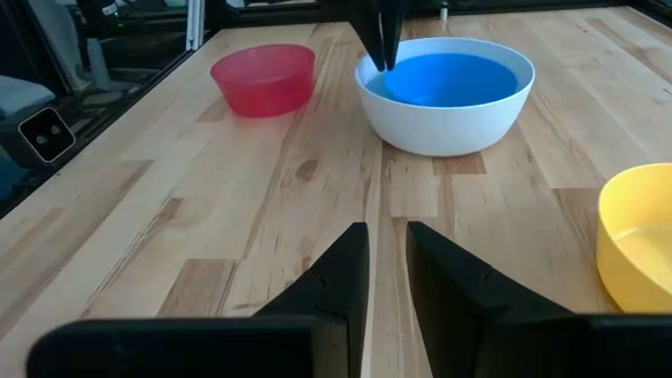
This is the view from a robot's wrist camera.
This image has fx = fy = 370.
Measured against the white bowl seen at (x=437, y=131), the yellow bowl seen at (x=656, y=239) falls to the right in the image.
Sliding the yellow bowl seen at (x=656, y=239) over to the white bowl seen at (x=437, y=131) would move it in the image in this vertical direction: up.
